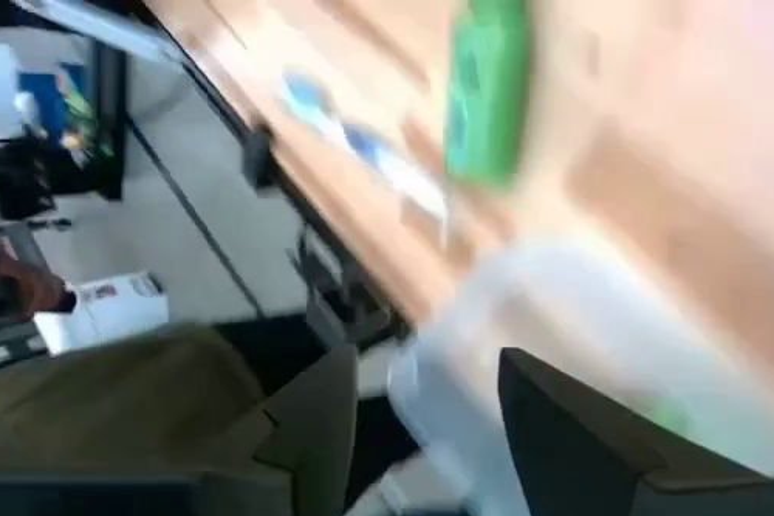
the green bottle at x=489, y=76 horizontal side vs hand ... Right
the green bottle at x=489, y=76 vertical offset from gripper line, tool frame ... Up by 0.06 metres
